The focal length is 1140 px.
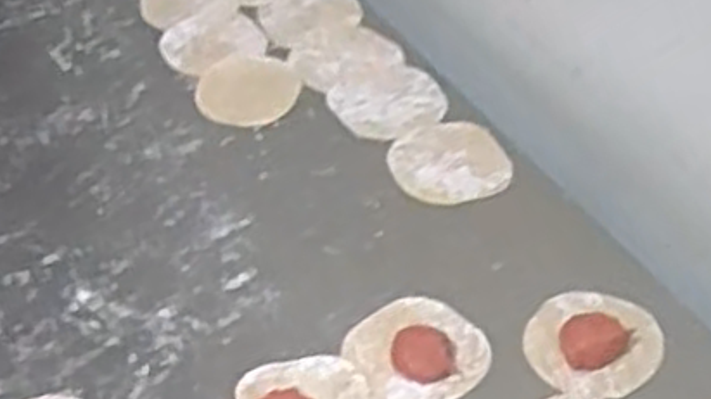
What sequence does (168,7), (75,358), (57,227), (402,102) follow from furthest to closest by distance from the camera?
(168,7)
(402,102)
(57,227)
(75,358)

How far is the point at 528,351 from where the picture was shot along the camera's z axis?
0.675 m

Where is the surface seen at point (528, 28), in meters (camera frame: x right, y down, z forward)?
(0.126, -0.124, 0.832)

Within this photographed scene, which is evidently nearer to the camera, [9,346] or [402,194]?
[9,346]

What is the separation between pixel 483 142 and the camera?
81.5cm

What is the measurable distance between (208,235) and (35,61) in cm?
24.5

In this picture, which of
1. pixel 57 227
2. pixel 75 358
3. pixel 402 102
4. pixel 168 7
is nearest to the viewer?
pixel 75 358

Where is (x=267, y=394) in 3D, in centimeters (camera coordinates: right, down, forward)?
(-5.1, 11.2, 64.7)

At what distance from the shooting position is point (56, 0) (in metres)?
0.951

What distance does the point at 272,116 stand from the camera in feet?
2.756

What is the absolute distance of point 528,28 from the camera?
832 millimetres

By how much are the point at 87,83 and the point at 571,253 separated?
0.392 meters

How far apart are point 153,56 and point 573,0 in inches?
12.84

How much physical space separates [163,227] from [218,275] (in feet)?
0.202

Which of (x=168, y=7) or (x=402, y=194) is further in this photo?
(x=168, y=7)

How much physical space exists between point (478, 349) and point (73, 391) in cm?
24.3

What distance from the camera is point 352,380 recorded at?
0.667 m

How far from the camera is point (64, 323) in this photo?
0.707m

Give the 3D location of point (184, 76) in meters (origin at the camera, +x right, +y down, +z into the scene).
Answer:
(-0.131, -0.094, 0.880)

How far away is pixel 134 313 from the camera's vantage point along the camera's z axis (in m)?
0.712

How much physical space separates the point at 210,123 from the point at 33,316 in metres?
0.203

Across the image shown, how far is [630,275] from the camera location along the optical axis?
72.5 centimetres

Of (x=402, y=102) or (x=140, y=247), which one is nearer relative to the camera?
(x=140, y=247)
